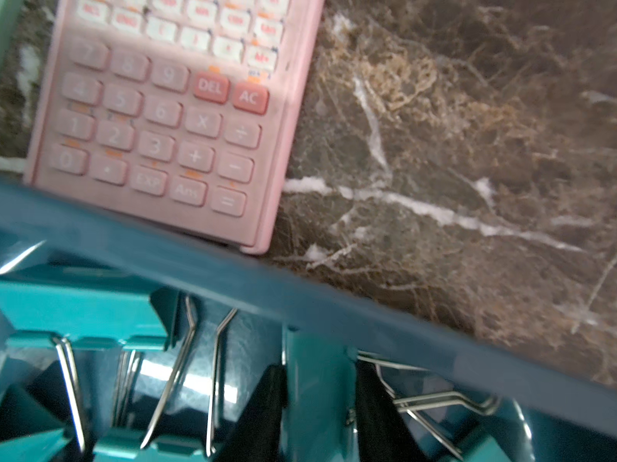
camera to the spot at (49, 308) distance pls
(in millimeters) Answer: Estimated at 85 millimeters.
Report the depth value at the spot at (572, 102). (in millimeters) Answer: About 101 millimeters.
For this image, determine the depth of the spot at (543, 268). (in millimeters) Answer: Looks like 103 millimeters.
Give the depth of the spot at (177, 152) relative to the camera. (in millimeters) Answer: The spot at (177, 152) sits about 86 millimeters away.
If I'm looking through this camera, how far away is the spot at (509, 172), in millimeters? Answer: It's 101 millimeters away.
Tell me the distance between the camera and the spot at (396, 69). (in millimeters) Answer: That's 100 millimeters.
